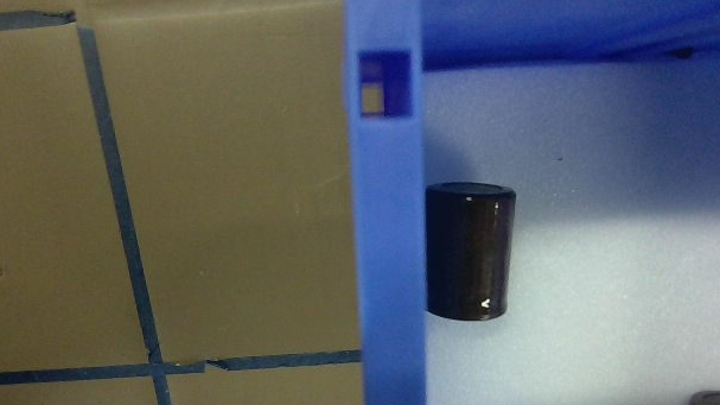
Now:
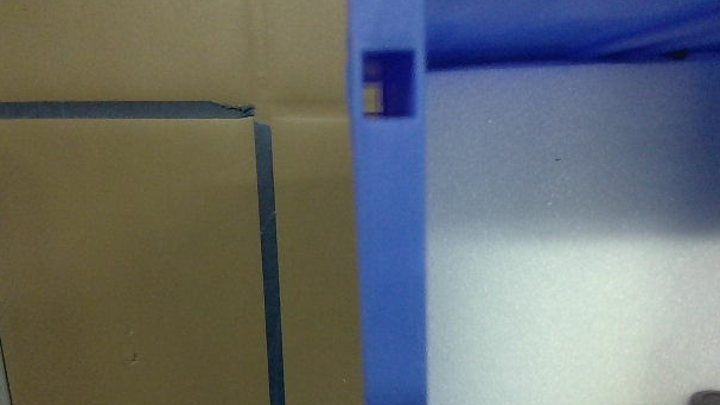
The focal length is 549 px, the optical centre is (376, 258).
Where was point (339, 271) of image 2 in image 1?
[181, 168]
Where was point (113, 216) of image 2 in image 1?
out of view
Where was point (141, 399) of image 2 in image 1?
[12, 313]
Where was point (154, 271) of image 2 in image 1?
[4, 184]
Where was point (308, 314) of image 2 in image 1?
[158, 212]
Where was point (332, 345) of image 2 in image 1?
[185, 240]
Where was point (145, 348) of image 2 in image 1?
[7, 262]
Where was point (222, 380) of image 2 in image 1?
[86, 286]
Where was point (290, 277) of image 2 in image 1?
[135, 178]
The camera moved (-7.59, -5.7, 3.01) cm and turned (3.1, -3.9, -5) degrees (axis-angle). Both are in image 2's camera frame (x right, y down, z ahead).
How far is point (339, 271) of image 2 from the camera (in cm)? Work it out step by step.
In image 1: (181, 168)
Lens distortion: small
With the camera's turn undone = (181, 168) rotated by (-3.1, 3.9, 5) degrees = (230, 185)
Shift in x = 230 − 339 = -109 px
Pixels from centre = 230 − 376 = -146 px
Depth = (focal length × move right − pixels from centre × move ahead) ÷ shift = (549 × (-7.59) − (-146) × 3.01) ÷ (-109) = (-4166.91 − (-439.46)) ÷ (-109) = -3727.45 ÷ (-109) = 34.2 cm
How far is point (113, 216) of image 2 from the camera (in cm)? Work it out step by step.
In image 1: out of view, so can't triangulate
Estimated depth ≈ 34.5 cm
